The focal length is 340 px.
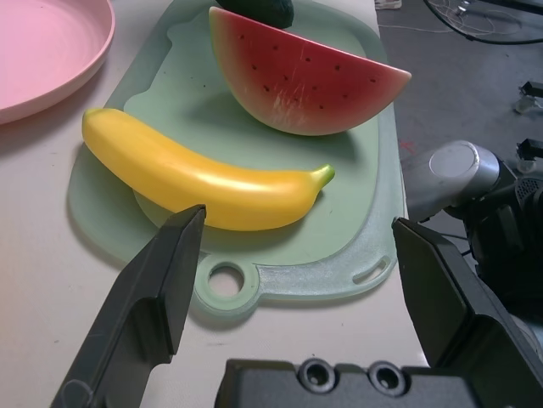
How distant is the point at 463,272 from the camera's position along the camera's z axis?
0.088 metres

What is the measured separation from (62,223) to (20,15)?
19.8 cm

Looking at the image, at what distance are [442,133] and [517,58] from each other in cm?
86.2

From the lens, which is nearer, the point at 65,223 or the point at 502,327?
the point at 502,327

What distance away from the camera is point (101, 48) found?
0.821 ft

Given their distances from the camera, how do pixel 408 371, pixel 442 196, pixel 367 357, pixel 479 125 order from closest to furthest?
pixel 408 371 → pixel 367 357 → pixel 442 196 → pixel 479 125

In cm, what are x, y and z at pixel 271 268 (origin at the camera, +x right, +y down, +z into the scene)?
(0.0, 3.4, 18.5)

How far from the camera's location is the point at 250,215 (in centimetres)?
17.7

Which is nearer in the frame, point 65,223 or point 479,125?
point 65,223

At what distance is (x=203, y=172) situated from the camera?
0.176 m

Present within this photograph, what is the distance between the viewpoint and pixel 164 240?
0.097m

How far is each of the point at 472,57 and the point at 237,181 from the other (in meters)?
2.031

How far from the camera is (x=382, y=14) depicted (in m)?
1.892

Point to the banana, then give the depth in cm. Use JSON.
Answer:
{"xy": [203, 183], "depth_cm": 17.4}

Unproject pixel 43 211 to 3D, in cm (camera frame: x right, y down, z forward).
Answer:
(-12.8, 0.3, 18.8)

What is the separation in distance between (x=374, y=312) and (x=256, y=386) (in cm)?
14.2

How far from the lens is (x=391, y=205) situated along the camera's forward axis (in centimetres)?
22.6

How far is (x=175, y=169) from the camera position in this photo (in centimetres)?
17.4
